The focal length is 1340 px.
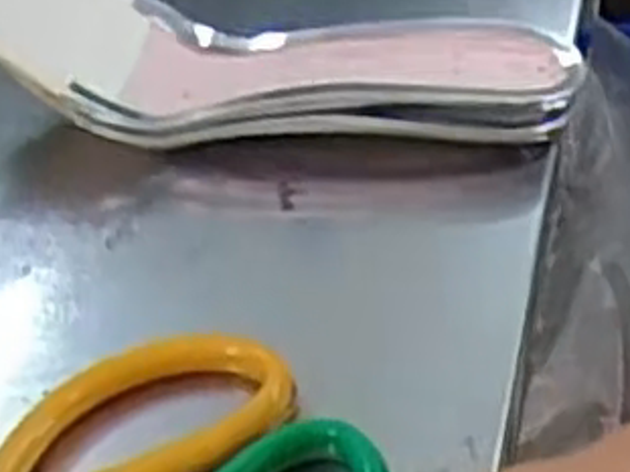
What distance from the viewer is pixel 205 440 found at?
1.158 ft

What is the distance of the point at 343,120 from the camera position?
442 millimetres

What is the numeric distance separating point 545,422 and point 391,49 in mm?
644

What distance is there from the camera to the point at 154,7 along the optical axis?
499 millimetres

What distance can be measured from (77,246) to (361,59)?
112 millimetres

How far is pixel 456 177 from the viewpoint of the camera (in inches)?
17.89

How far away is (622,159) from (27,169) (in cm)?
85.1

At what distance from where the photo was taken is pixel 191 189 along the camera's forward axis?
46.9 cm

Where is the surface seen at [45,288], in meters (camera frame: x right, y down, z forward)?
(-0.083, 0.016, 0.420)

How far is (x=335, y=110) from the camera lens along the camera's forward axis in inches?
17.32

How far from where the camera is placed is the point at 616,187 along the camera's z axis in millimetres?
1224

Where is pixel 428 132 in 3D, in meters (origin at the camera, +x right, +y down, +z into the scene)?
(0.038, -0.034, 0.441)

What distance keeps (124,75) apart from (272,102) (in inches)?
2.51

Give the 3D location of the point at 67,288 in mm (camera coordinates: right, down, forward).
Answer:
(-76, 16, 420)

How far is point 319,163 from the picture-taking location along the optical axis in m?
0.46

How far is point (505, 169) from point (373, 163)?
45 mm

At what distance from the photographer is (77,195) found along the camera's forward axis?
1.562 ft
